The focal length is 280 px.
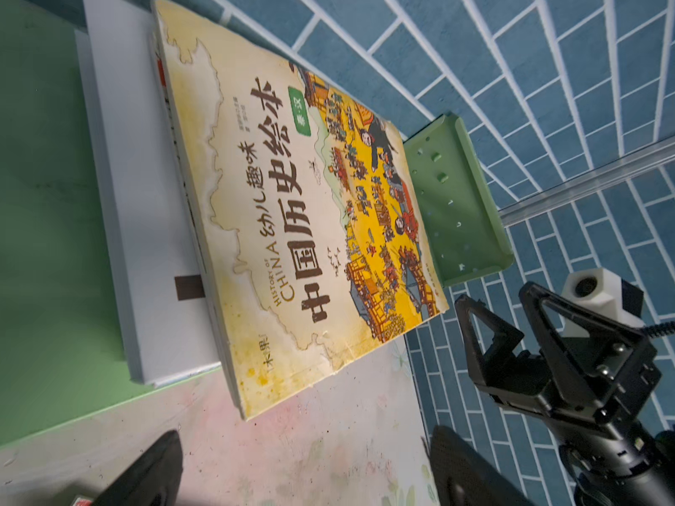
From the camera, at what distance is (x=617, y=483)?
202mm

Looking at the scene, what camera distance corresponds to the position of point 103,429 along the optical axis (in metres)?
0.286

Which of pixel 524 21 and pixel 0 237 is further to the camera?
pixel 524 21

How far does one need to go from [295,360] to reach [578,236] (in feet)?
2.429

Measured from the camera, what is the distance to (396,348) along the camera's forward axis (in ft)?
2.498

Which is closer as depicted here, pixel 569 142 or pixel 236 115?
pixel 236 115

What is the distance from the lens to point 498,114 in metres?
0.426

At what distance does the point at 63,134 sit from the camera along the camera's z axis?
132 mm

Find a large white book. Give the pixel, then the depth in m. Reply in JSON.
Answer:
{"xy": [139, 197], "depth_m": 0.118}

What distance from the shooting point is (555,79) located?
1.270 feet

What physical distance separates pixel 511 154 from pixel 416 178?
0.667 ft

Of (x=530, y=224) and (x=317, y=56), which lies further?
(x=530, y=224)

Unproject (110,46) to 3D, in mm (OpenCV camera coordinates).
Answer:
(-107, -90, 128)

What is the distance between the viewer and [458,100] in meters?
0.384

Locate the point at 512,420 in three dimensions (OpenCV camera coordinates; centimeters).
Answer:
(40.0, 36.5, 67.9)

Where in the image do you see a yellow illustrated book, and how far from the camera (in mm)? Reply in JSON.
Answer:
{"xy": [298, 219], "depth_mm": 172}

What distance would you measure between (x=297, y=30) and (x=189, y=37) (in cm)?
14.8

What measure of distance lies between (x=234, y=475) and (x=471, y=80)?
1.869 ft

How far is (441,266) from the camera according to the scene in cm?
42.4
